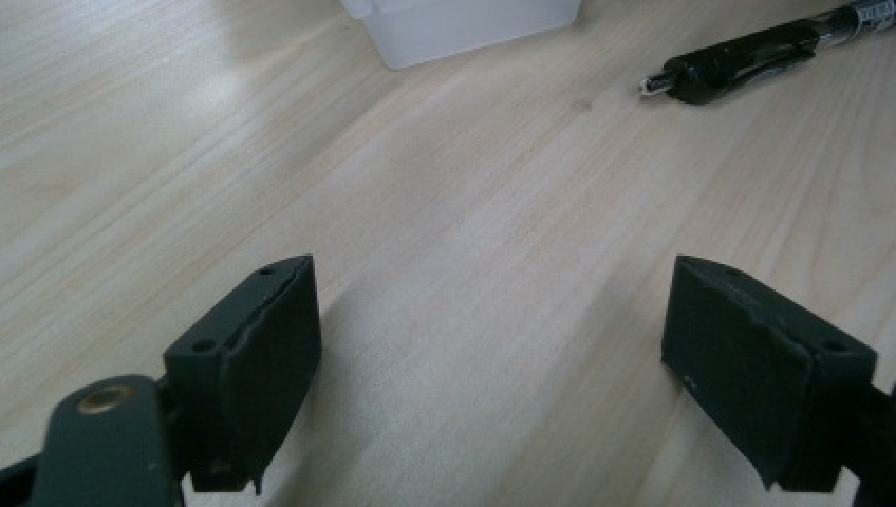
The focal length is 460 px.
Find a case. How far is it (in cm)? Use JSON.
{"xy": [465, 26], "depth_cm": 15.9}
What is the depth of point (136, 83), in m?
0.14
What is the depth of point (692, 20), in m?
0.16
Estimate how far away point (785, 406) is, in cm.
6.2
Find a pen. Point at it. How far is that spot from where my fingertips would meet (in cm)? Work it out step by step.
Where the fingertips would meet: pixel (487, 284), depth ≈ 11.4 cm
Pen: pixel (757, 53), depth ≈ 13.9 cm
Ahead = object depth - fingertip depth = 13.9 - 11.4 = 2.5 cm
Right of the fingertips ≈ 8.5 cm
Down from the fingertips ≈ -6.9 cm
Distance = √(ahead² + right² + down²) = √(2.5² + 8.5² + (-6.9)²) = 11.2 cm
